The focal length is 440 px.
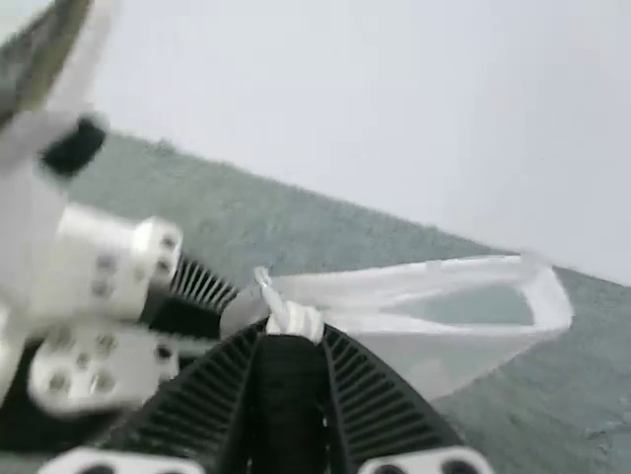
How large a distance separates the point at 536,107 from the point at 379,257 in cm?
21.8

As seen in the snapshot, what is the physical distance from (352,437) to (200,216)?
458mm

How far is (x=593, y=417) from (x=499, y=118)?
0.954 feet

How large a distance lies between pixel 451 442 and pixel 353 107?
47.6 centimetres

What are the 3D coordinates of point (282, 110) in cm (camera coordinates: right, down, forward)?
(-5.3, -16.1, 56.2)

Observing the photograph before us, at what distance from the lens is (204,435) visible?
3.36 inches

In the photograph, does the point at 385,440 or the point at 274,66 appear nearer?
the point at 385,440

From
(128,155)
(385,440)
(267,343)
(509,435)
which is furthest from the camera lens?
(128,155)

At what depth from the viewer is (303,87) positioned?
53.8cm

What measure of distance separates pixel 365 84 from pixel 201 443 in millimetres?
473

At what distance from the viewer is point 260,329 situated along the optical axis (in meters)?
0.124

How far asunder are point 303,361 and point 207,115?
0.559 meters

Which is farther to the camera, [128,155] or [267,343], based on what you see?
[128,155]

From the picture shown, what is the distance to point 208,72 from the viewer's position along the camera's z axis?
58.2 centimetres

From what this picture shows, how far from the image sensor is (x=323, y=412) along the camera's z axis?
0.344ft

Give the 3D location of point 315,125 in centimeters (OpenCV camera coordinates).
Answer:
(-1.0, -13.8, 55.0)

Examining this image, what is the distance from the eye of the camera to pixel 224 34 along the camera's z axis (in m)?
0.552

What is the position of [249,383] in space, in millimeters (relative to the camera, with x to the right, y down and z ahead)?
(-18, 34, 105)

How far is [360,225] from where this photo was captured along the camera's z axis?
0.525 meters

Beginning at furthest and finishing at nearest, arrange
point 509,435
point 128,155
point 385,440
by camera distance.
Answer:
point 128,155 > point 509,435 > point 385,440

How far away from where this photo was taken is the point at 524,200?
49.4 cm

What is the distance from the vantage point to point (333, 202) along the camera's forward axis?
55.9cm
